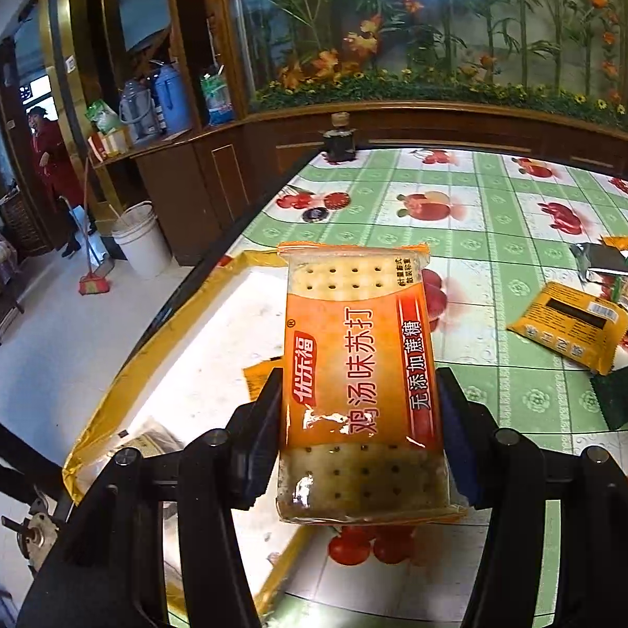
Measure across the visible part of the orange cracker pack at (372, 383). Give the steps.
Actual size ≈ 5.1 cm
Opposite edges: (284, 383), (435, 384)
Size in pixels = sqrt((435 - 284)^2 + (384 - 383)^2) = 151 px
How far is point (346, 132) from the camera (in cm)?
56.3
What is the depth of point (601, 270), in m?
0.273
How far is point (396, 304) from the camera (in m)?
0.122
